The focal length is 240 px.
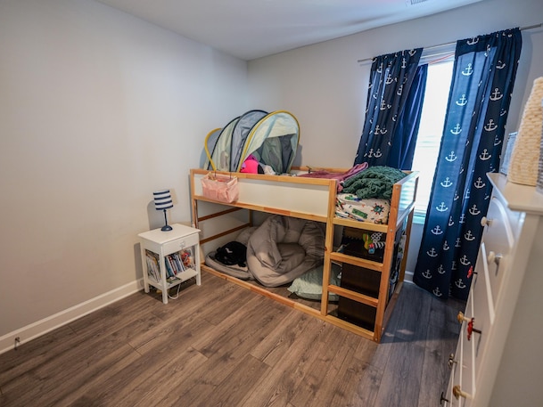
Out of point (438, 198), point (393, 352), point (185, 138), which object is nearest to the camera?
point (393, 352)

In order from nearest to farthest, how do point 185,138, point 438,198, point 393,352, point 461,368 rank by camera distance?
1. point 461,368
2. point 393,352
3. point 438,198
4. point 185,138

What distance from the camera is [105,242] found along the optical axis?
205cm

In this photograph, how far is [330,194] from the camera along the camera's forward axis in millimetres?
1708

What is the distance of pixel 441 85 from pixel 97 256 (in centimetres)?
321

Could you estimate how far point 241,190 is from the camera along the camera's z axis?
86.1 inches

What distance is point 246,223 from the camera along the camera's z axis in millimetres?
3377

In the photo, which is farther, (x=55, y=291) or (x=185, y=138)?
(x=185, y=138)

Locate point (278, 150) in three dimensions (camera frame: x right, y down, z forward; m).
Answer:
(0.08, -0.57, 2.62)

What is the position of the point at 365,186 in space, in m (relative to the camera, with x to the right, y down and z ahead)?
(0.65, -0.12, 1.69)

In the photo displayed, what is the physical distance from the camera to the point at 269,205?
203 cm

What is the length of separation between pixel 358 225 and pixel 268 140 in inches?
53.4

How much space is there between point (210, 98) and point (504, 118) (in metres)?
2.62

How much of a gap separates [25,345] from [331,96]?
10.5 feet

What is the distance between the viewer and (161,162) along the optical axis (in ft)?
7.73

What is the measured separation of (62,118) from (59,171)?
14.4 inches

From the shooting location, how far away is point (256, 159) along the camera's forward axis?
2426mm

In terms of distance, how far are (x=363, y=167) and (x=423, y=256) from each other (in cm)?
102

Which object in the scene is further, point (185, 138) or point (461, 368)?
point (185, 138)

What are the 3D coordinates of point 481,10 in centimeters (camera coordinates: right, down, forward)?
(156, -144, 179)

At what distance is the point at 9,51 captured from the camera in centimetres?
150

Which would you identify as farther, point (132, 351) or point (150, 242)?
point (150, 242)

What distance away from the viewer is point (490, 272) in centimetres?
76
